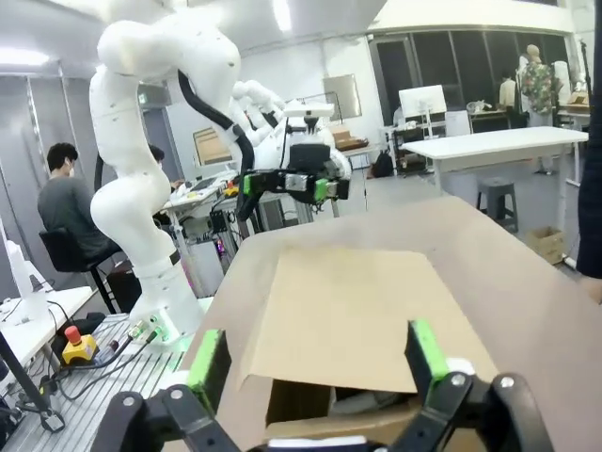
Question: Estimate the distance from the camera to point x=518, y=141. In millimeters, please. Leave out the unit.
Answer: 1453

Question: Tell me the distance from the viewpoint to point x=14, y=323. In millimeters, please. Leave out the unit.
Answer: 745

Question: How much distance separates the camera from point x=468, y=398? In millimeters, please. Leave out the unit.
Answer: 90

